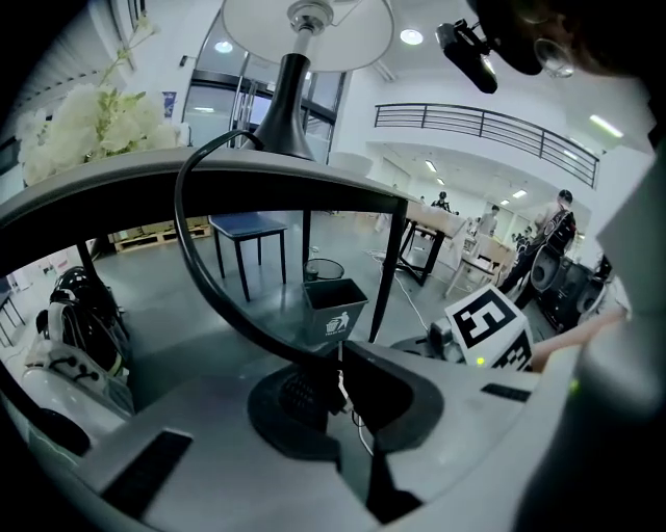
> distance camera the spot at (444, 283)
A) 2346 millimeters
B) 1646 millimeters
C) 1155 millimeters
B)
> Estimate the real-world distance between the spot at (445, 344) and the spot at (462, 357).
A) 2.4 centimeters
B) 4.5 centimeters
A)
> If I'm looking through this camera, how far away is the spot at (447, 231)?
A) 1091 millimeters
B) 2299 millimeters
A)
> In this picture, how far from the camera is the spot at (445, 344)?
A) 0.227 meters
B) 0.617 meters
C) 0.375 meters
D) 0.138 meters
D)
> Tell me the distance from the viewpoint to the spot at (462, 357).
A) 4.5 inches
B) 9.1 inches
A)
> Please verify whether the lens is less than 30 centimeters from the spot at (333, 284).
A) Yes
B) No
B)
